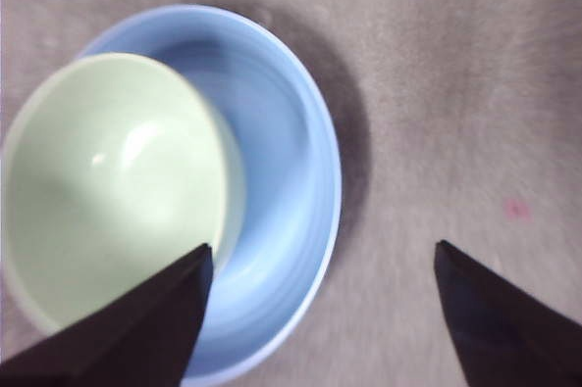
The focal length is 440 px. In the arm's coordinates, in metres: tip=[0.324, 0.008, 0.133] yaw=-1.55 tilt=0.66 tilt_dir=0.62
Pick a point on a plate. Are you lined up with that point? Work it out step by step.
Plate: at (286, 163)
Where the gripper would land if lowered vertically: (408, 243)
Offset right in the image ≈ -0.063 m
Offset up in the image ≈ 0.041 m
Image right, in the arm's axes = (cos(yaw), sin(yaw)) = (cos(-1.55), sin(-1.55)) = (0.021, -1.000)
Image up, in the arm's axes = (-sin(yaw), cos(yaw)) = (1.000, 0.021)
Move = offset right × image right + offset up × image up = -0.063 × (0.021, -1.000) + 0.041 × (1.000, 0.021) = (0.040, 0.064) m
New position = tip + move = (0.324, 0.008) + (0.040, 0.064) = (0.364, 0.072) m
Length of the move = √(0.040² + 0.064²) = 0.075 m
Lined up (within 0.02 m)? 0.075 ≥ 0.02, so no
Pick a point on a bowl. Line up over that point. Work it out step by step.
Bowl: at (109, 182)
Where the gripper would land if lowered vertically: (408, 243)
Offset right in the image ≈ -0.178 m
Offset up in the image ≈ 0.034 m
Image right, in the arm's axes = (cos(yaw), sin(yaw)) = (cos(-1.55), sin(-1.55)) = (0.021, -1.000)
Image up, in the arm's axes = (-sin(yaw), cos(yaw)) = (1.000, 0.021)
Move = offset right × image right + offset up × image up = -0.178 × (0.021, -1.000) + 0.034 × (1.000, 0.021) = (0.030, 0.179) m
New position = tip + move = (0.324, 0.008) + (0.030, 0.179) = (0.354, 0.187) m
Length of the move = √(0.030² + 0.179²) = 0.181 m
Already lined up (within 0.02 m)? 0.181 ≥ 0.02, so no
